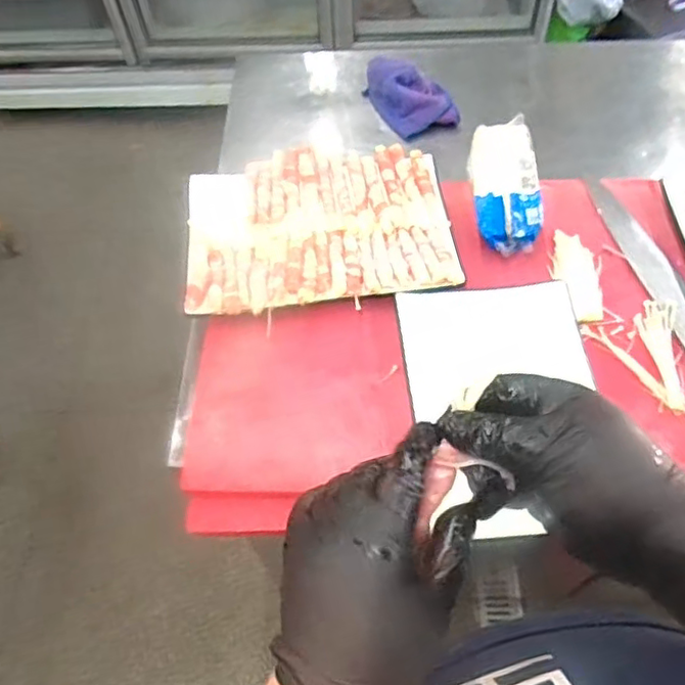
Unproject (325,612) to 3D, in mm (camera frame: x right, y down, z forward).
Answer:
(-8, 127, 292)

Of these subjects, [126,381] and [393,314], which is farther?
[126,381]

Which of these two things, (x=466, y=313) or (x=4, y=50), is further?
(x=4, y=50)

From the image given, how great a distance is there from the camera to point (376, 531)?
0.948 ft

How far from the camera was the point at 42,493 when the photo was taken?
1420mm

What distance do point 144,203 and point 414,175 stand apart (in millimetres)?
1307

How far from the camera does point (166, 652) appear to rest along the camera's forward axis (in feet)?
4.05

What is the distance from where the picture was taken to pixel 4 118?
210.3cm

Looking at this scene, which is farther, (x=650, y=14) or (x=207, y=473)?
(x=650, y=14)

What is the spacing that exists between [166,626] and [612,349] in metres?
1.06

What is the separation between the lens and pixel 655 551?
10.94 inches

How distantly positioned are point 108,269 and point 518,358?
1.49m

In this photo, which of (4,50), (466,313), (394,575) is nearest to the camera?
(394,575)

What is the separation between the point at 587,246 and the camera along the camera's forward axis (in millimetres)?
693

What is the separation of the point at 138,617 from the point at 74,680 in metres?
0.16

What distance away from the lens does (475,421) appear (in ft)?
1.04

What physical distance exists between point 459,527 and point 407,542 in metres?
0.05

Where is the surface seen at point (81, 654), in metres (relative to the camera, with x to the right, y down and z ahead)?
(-0.523, 0.625, 1.244)

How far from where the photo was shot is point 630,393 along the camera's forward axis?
1.964ft

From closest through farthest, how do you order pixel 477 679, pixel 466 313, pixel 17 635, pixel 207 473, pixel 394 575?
pixel 394 575 → pixel 477 679 → pixel 207 473 → pixel 466 313 → pixel 17 635

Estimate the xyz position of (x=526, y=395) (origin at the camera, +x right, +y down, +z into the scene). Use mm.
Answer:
(98, 28, 330)

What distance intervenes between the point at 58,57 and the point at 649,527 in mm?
2290

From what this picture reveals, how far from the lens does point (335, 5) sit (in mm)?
1720
